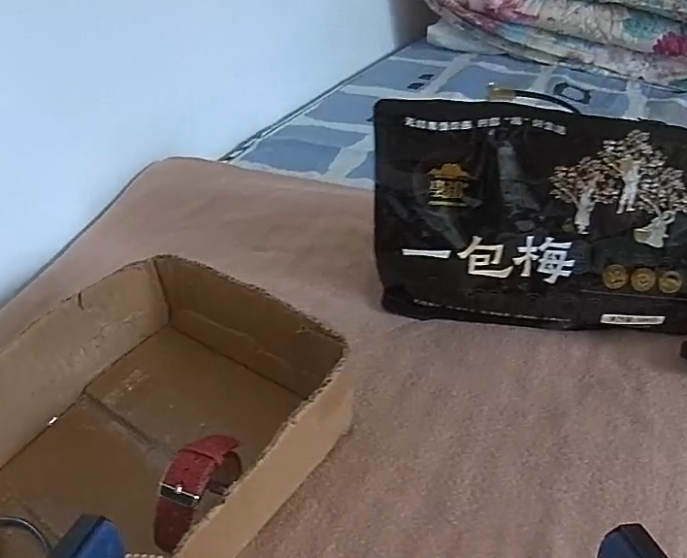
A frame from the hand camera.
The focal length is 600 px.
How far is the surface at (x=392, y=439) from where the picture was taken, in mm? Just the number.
328

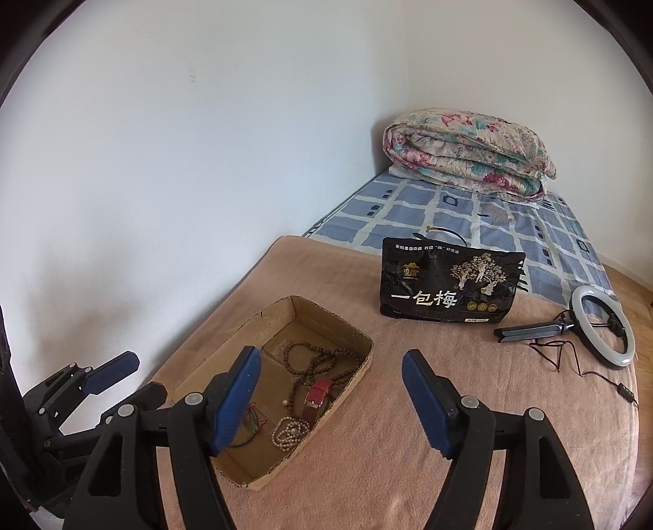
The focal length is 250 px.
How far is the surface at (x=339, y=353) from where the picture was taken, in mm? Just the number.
379

